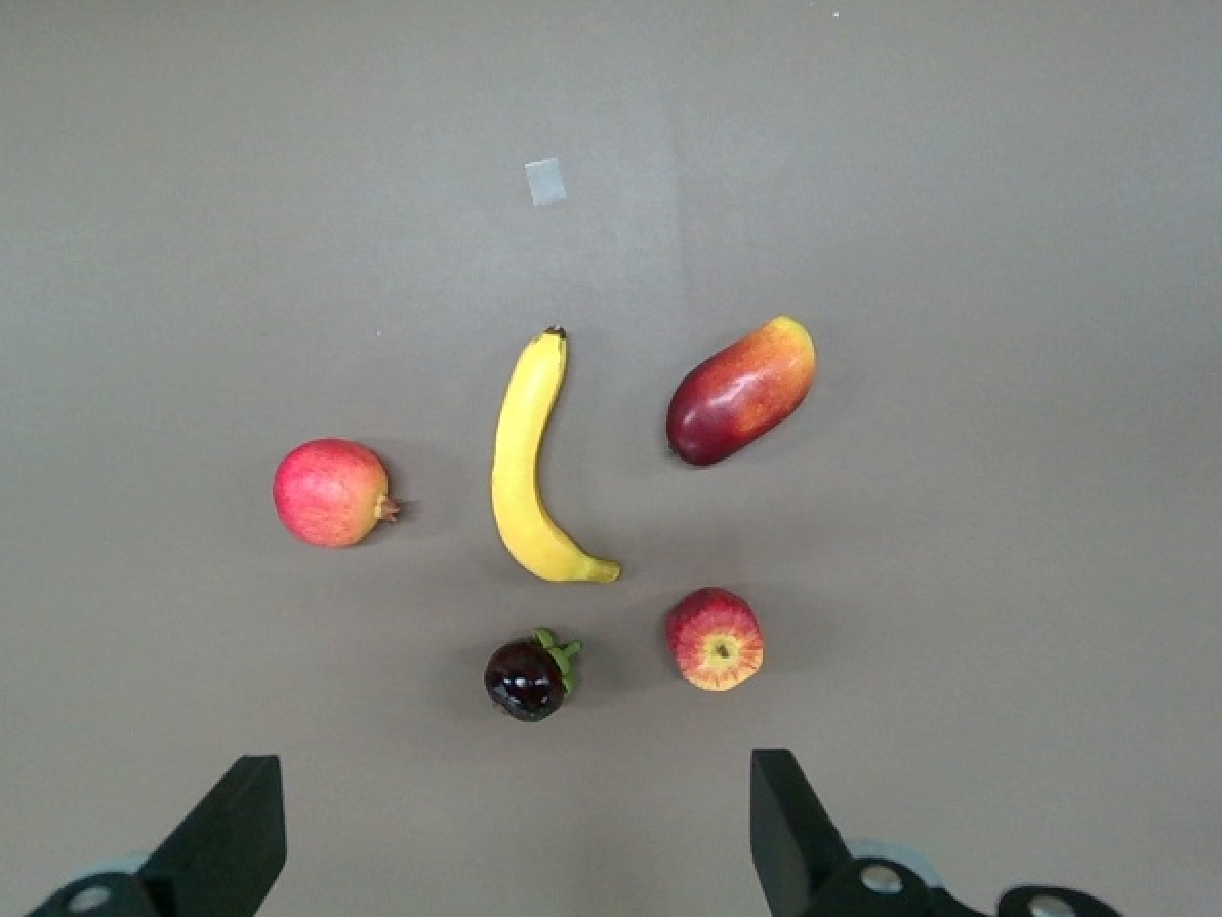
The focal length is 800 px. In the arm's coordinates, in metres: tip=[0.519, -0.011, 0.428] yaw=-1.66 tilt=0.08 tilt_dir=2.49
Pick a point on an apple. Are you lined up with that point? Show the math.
Apple: at (714, 634)
Where the gripper would land: (584, 460)
Gap right in the picture ≈ 0.087 m
Gap up in the picture ≈ -0.111 m
Picture right, in the arm's axes = (cos(yaw), sin(yaw)) = (cos(-1.66), sin(-1.66)) = (-0.089, -0.996)
Picture up, in the arm's axes = (-sin(yaw), cos(yaw)) = (0.996, -0.089)
Move = gap right × picture right + gap up × picture up = 0.087 × (-0.089, -0.996) + (-0.111) × (0.996, -0.089) = (-0.118, -0.077) m
Goal = tip + move = (0.519, -0.011) + (-0.118, -0.077) = (0.401, -0.088) m
Distance to move = √((-0.118)² + (-0.077)²) = 0.141 m
Lined up (within 0.02 m)? 0.141 ≥ 0.02, so no
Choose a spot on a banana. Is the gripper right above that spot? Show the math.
Banana: at (536, 542)
Where the gripper would land: (584, 460)
Gap right in the picture ≈ -0.035 m
Gap up in the picture ≈ -0.053 m
Picture right, in the arm's axes = (cos(yaw), sin(yaw)) = (cos(-1.66), sin(-1.66)) = (-0.089, -0.996)
Picture up, in the arm's axes = (-sin(yaw), cos(yaw)) = (0.996, -0.089)
Move = gap right × picture right + gap up × picture up = -0.035 × (-0.089, -0.996) + (-0.053) × (0.996, -0.089) = (-0.050, 0.040) m
Goal = tip + move = (0.519, -0.011) + (-0.050, 0.040) = (0.469, 0.029) m
Distance to move = √((-0.050)² + 0.040²) = 0.064 m
Lined up (within 0.02 m)? 0.064 ≥ 0.02, so no
